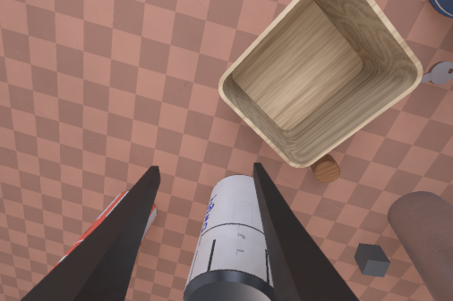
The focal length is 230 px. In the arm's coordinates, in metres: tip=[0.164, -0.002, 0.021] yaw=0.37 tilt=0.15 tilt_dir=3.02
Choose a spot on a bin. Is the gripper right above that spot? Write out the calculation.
Bin: at (320, 71)
Where the gripper would land: (226, 118)
Gap right in the picture ≈ 0.083 m
Gap up in the picture ≈ 0.044 m
Picture right, in the arm's axes = (cos(yaw), sin(yaw)) = (cos(0.37), sin(0.37)) = (0.932, 0.362)
Picture up, in the arm's axes = (-sin(yaw), cos(yaw)) = (-0.362, 0.932)
Move = gap right × picture right + gap up × picture up = 0.083 × (0.932, 0.362) + 0.044 × (-0.362, 0.932) = (0.061, 0.071) m
New position = tip + move = (0.164, -0.002) + (0.061, 0.071) = (0.225, 0.069) m
Length of the move = √(0.061² + 0.071²) = 0.094 m
Lined up (within 0.02 m)? 0.094 ≥ 0.02, so no
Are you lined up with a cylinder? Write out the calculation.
Cylinder: at (326, 169)
Where the gripper would land: (226, 118)
Gap right in the picture ≈ 0.096 m
Gap up in the picture ≈ -0.041 m
Picture right, in the arm's axes = (cos(yaw), sin(yaw)) = (cos(0.37), sin(0.37)) = (0.932, 0.362)
Picture up, in the arm's axes = (-sin(yaw), cos(yaw)) = (-0.362, 0.932)
Move = gap right × picture right + gap up × picture up = 0.096 × (0.932, 0.362) + (-0.041) × (-0.362, 0.932) = (0.104, -0.003) m
New position = tip + move = (0.164, -0.002) + (0.104, -0.003) = (0.268, -0.005) m
Length of the move = √(0.104² + (-0.003)²) = 0.104 m
Lined up (within 0.02 m)? 0.104 ≥ 0.02, so no
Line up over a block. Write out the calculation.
Block: at (371, 260)
Where the gripper would land: (226, 118)
Gap right in the picture ≈ 0.156 m
Gap up in the picture ≈ -0.150 m
Picture right, in the arm's axes = (cos(yaw), sin(yaw)) = (cos(0.37), sin(0.37)) = (0.932, 0.362)
Picture up, in the arm's axes = (-sin(yaw), cos(yaw)) = (-0.362, 0.932)
Move = gap right × picture right + gap up × picture up = 0.156 × (0.932, 0.362) + (-0.150) × (-0.362, 0.932) = (0.200, -0.083) m
New position = tip + move = (0.164, -0.002) + (0.200, -0.083) = (0.364, -0.085) m
Length of the move = √(0.200² + (-0.083)²) = 0.217 m
Lined up before moving (within 0.02 m)? 0.217 ≥ 0.02, so no
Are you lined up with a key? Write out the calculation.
Key: at (440, 73)
Where the gripper would land: (226, 118)
Gap right in the picture ≈ 0.178 m
Gap up in the picture ≈ 0.041 m
Picture right, in the arm's axes = (cos(yaw), sin(yaw)) = (cos(0.37), sin(0.37)) = (0.932, 0.362)
Picture up, in the arm's axes = (-sin(yaw), cos(yaw)) = (-0.362, 0.932)
Move = gap right × picture right + gap up × picture up = 0.178 × (0.932, 0.362) + 0.041 × (-0.362, 0.932) = (0.151, 0.103) m
New position = tip + move = (0.164, -0.002) + (0.151, 0.103) = (0.315, 0.101) m
Length of the move = √(0.151² + 0.103²) = 0.183 m
Lined up (within 0.02 m)? 0.183 ≥ 0.02, so no
